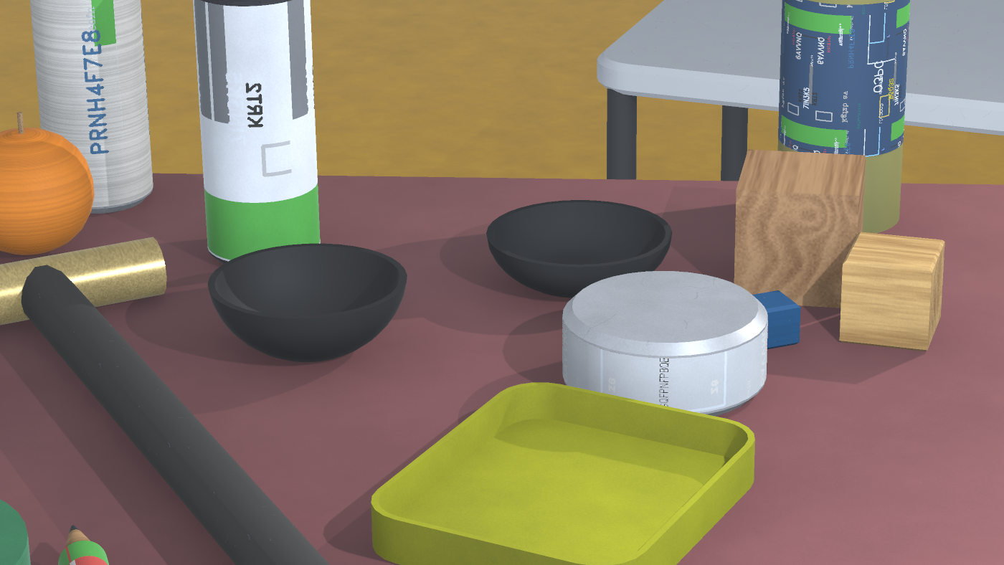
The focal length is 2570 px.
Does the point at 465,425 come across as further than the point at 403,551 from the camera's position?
Yes

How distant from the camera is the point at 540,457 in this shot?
3.299 ft

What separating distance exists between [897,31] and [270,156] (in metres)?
0.30

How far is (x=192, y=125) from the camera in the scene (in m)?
3.66

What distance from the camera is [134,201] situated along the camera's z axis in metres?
1.27

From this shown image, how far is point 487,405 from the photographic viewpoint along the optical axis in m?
1.01

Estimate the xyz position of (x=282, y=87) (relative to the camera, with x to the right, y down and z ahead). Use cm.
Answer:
(-10.0, -8.9, 116.4)

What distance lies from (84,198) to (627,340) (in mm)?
308

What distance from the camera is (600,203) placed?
3.956 ft

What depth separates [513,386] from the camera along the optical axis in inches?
40.63

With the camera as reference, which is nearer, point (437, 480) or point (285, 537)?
point (285, 537)

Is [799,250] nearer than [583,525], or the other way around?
[583,525]

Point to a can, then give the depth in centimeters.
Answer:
(667, 340), 103.0 centimeters

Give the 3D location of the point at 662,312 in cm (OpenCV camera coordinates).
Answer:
(6.6, 1.2, 105.7)

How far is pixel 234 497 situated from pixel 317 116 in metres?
2.78

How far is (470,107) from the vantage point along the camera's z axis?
3.72m

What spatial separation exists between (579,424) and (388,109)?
2.71 metres

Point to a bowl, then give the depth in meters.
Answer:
[576, 244], 1.205 meters

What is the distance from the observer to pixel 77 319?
42.66 inches
